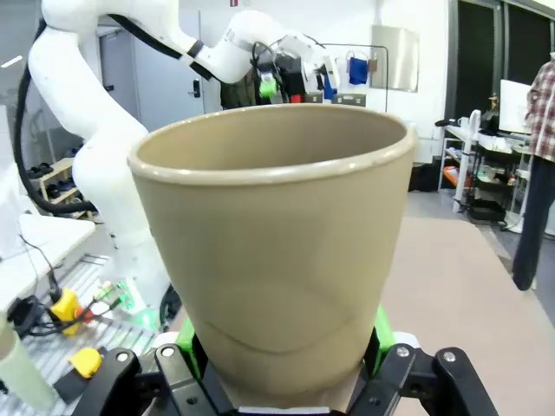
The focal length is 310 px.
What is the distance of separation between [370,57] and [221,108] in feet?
6.229

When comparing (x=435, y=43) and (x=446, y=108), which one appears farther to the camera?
(x=446, y=108)

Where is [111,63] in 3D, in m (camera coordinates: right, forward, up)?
(-2.556, 3.871, 2.348)

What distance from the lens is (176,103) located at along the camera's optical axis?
3520 millimetres

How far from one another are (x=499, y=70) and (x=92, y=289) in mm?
4627

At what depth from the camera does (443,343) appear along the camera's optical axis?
37.8 cm

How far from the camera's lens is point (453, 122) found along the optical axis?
2.800 m

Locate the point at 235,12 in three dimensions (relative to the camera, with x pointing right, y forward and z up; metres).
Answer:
(-0.548, 3.264, 2.540)

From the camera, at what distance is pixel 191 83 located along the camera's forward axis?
3.374 meters

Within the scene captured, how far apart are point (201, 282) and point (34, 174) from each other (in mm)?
2856

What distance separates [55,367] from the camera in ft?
1.591

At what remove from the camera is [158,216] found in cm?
6.6

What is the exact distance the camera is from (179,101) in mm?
3500

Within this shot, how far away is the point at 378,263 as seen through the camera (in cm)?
7.6

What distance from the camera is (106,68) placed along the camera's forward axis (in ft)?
12.861

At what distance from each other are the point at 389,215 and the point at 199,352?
0.288 ft

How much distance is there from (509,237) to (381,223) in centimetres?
280.8

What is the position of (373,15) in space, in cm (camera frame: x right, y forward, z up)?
(110.6, 305.0, 240.5)

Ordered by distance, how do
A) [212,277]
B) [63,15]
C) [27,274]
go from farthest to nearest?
[27,274] > [63,15] > [212,277]

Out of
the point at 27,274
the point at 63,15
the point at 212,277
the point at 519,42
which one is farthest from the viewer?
the point at 519,42

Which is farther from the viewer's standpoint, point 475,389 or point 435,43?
point 435,43

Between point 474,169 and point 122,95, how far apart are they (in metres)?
4.644

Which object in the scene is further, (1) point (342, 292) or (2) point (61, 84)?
(2) point (61, 84)
